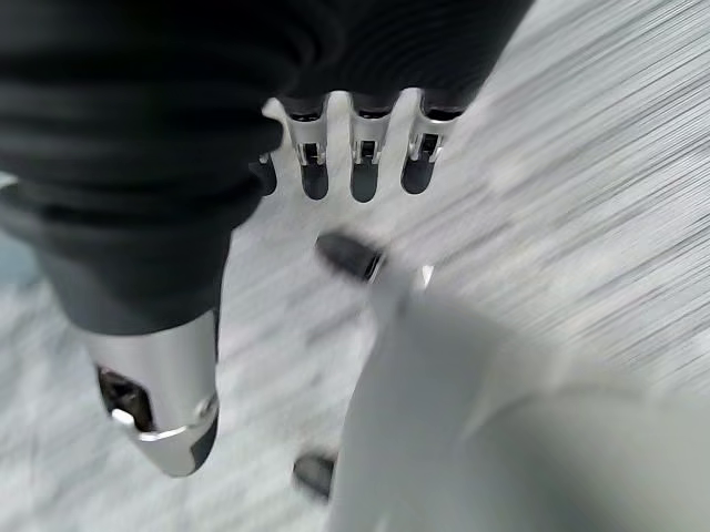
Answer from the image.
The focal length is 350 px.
Would the surface at (651, 38) be more than 36 centimetres from the camera in this shot?
Answer: yes
Find the distance between the surface at (229, 420) and the camera. (Unit: cm) Roughly is fine.
Answer: Maybe 61 centimetres.
How long would a straight line from the surface at (182, 253) to the surface at (651, 38) be, in cm? Roughly is fine.
Answer: My estimate is 77 centimetres.
I'd like to know how much farther the surface at (340, 406) is than the surface at (143, 121) from where the camera is. (Unit: cm) Roughly is fine.
Answer: Around 53 centimetres, I think.
How far do you reckon the surface at (229, 420) is from the surface at (639, 324), in cm? Roughly is fine.
Answer: ~69 centimetres
i need the depth for the surface at (639, 324)
(Unit: cm) Roughly is fine.
Answer: 55 centimetres or so.
